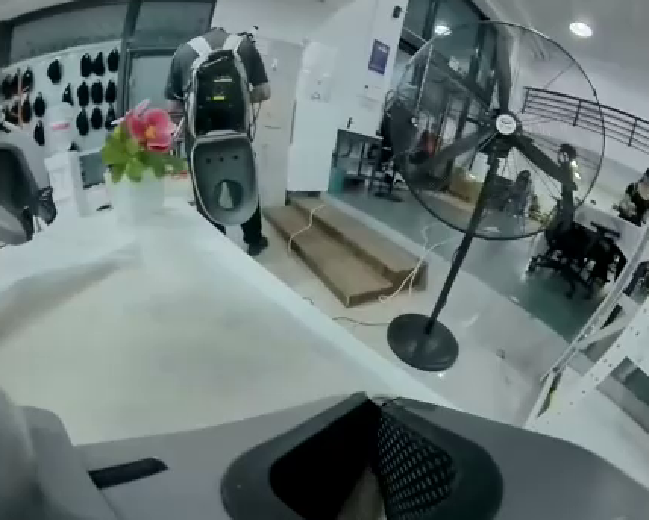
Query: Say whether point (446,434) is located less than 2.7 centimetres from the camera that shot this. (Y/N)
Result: N.
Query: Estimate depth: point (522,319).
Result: 94.8 centimetres.
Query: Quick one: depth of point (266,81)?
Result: 112.2 centimetres.
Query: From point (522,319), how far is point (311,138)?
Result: 257.5 centimetres.
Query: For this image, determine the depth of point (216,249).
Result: 24.0 centimetres.
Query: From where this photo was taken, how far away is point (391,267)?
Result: 144.5 centimetres.
